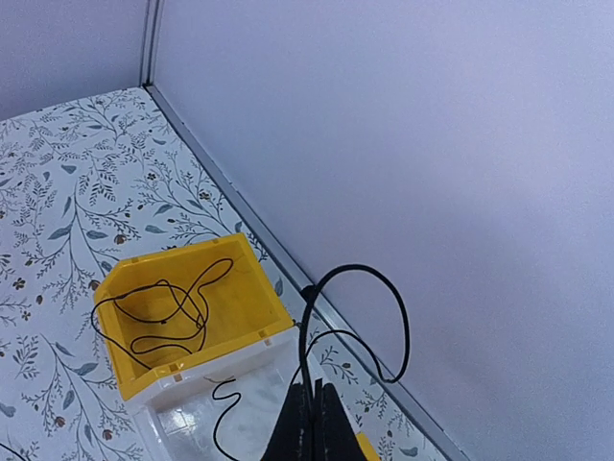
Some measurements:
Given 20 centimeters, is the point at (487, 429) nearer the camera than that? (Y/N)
N.

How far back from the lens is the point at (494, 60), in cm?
Roughly 20.3 centimeters.

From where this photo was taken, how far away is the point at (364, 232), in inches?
Maybe 14.4 inches.

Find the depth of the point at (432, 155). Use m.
I'd estimate 0.275 meters.

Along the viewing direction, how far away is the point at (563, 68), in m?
Around 0.166 meters.

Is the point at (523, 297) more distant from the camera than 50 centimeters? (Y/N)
N.

